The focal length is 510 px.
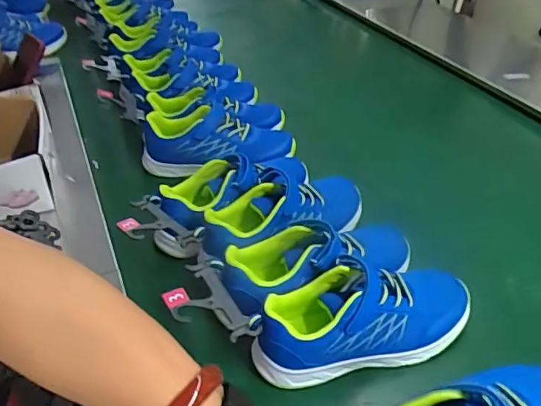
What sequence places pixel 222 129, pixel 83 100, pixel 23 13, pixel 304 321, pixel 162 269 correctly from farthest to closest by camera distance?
pixel 23 13 > pixel 83 100 > pixel 222 129 > pixel 162 269 > pixel 304 321

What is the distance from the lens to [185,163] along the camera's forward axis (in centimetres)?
79.8

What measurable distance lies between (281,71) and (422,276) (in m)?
0.88

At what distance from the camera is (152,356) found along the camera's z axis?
12.01 inches

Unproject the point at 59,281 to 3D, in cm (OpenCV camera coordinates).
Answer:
(-12.2, 4.5, 29.4)

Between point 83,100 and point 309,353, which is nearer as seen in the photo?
point 309,353

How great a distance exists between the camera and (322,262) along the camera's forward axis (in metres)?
0.54

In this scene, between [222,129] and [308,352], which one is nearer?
[308,352]

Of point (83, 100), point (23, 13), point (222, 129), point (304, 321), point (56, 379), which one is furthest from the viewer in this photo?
point (23, 13)

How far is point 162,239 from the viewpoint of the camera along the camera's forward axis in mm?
661

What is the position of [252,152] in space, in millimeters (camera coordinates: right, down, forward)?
(-27, -76, 777)

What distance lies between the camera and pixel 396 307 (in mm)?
512

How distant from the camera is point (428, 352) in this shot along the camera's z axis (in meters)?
0.53

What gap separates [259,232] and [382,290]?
16.6 cm

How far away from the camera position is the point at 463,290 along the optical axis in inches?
22.12

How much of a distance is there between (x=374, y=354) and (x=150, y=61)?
2.417ft

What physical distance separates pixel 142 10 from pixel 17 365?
1081 mm

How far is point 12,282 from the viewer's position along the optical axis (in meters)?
0.28

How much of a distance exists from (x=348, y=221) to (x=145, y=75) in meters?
0.52

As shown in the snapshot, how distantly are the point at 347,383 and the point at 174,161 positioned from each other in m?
0.44

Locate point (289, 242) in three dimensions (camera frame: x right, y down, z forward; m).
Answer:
(0.022, 0.046, 0.593)

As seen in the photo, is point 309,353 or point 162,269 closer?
point 309,353

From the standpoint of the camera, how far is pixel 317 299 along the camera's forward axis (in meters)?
0.54
